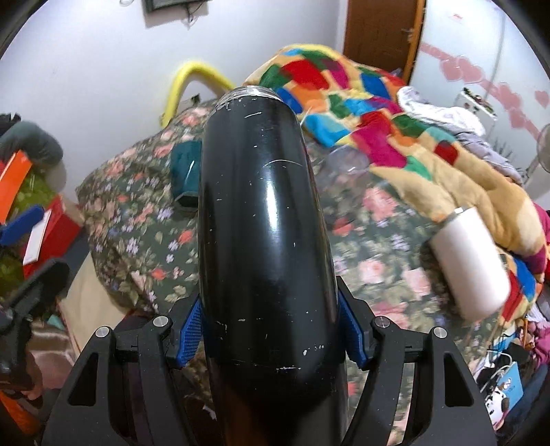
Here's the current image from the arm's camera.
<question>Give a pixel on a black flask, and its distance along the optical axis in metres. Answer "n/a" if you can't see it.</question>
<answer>[261, 220], 0.08 m</answer>
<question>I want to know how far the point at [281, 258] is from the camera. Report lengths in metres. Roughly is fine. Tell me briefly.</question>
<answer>In this image, the depth of the point at [281, 258] is roughly 0.07 m.</answer>
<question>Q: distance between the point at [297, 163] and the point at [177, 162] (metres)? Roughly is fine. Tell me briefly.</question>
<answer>Measured in 3D, the distance from the point at [297, 163] to the point at [177, 162] is 0.23 m.</answer>
